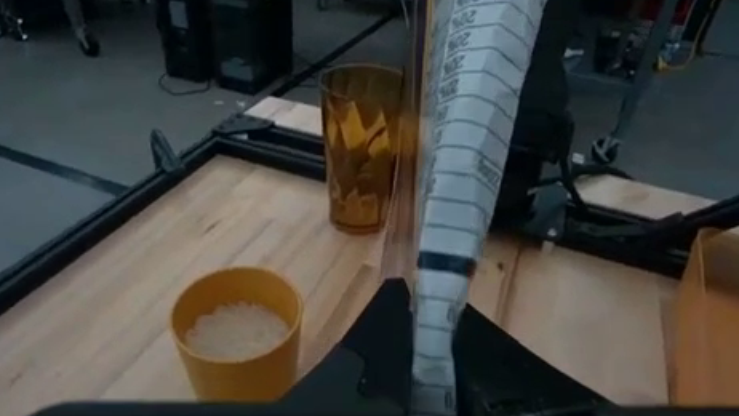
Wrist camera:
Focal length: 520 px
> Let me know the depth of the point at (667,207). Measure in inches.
about 24.8 in
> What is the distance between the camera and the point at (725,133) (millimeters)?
about 2782 mm
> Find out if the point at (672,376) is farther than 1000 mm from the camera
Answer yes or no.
no
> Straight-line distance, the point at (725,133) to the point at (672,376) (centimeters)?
about 294.8 cm
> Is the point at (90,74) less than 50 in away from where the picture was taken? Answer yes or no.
no
